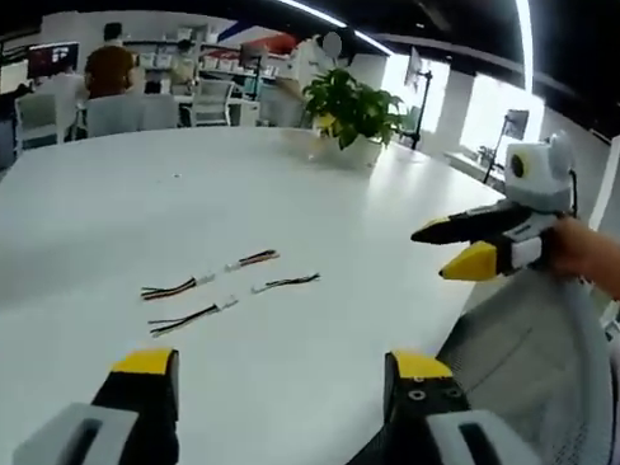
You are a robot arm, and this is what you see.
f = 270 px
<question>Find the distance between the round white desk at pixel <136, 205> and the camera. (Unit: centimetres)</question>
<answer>41.2 cm</answer>
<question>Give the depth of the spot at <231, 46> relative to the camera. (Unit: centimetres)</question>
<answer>476.5 cm</answer>
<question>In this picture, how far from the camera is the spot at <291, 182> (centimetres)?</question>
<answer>66.0 cm</answer>
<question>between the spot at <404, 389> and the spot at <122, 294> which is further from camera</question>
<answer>the spot at <122, 294></answer>
